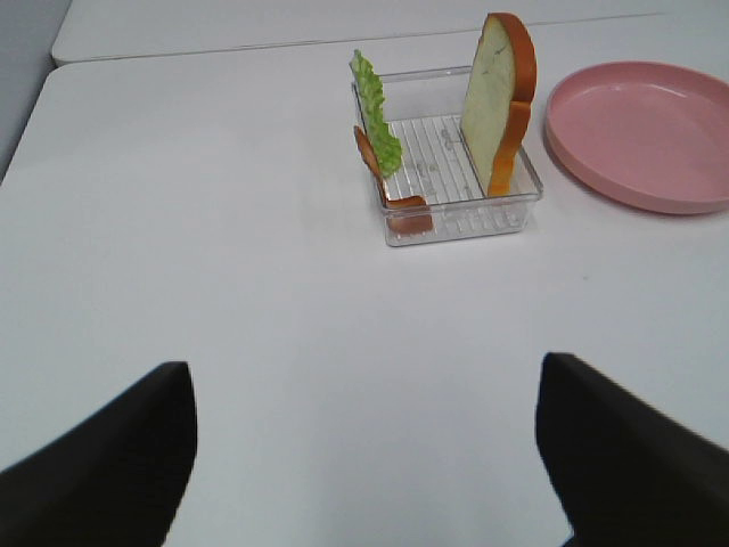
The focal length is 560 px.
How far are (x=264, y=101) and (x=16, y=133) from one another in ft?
0.839

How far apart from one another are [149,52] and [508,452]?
0.595 meters

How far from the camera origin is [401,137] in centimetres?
57.5

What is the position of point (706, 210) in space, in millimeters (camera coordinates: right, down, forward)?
(294, -33, 485)

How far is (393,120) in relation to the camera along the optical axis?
1.943 ft

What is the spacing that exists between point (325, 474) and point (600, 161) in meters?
0.386

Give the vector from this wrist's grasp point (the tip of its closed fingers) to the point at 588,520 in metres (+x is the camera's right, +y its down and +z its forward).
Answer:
(0.040, 0.016, -0.021)

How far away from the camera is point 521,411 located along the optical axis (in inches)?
15.05

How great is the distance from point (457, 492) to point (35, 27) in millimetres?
667

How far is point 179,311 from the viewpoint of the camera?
0.437 m

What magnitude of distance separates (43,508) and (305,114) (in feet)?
1.839

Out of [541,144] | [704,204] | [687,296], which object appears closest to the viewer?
[687,296]

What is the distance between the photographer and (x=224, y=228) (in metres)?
0.494

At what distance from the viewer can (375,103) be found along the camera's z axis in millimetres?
488

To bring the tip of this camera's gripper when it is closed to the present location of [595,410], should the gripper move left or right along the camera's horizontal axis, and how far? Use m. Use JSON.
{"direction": "right", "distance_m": 0.039}

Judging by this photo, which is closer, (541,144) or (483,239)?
(483,239)

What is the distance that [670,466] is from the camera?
2.99 inches

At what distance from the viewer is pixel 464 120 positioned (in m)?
0.562

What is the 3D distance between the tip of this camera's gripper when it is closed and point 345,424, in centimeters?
27.1

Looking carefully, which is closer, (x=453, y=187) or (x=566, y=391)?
(x=566, y=391)

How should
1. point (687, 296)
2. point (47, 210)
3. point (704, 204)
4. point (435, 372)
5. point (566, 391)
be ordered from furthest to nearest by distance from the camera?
point (47, 210), point (704, 204), point (687, 296), point (435, 372), point (566, 391)

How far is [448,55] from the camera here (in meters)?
0.673

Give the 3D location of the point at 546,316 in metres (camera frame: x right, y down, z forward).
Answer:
(0.141, 0.052, 0.433)

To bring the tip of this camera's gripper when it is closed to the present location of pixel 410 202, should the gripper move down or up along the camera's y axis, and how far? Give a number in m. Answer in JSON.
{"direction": "up", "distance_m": 0.072}

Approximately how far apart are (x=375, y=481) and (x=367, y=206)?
242 mm

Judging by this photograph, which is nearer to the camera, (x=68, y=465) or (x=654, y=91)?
(x=68, y=465)

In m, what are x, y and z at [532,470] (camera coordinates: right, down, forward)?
(0.107, 0.140, 0.358)
